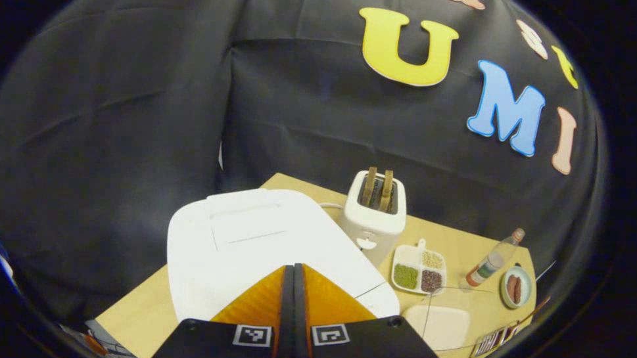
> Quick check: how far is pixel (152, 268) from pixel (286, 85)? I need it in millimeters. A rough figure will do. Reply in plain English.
The direct distance between pixel (152, 268) and pixel (286, 85) works out to 1156mm.
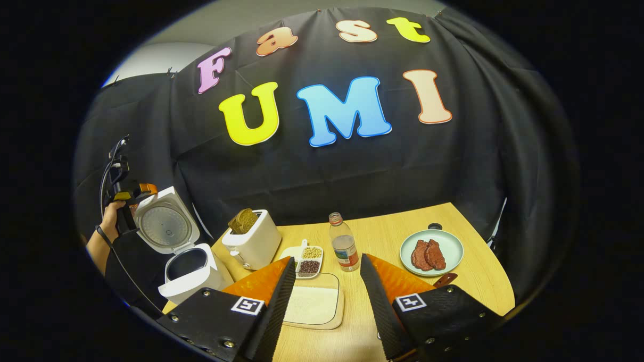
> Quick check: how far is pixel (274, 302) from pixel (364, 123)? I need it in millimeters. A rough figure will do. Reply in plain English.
The direct distance between pixel (274, 302) and pixel (364, 123) works out to 700mm.
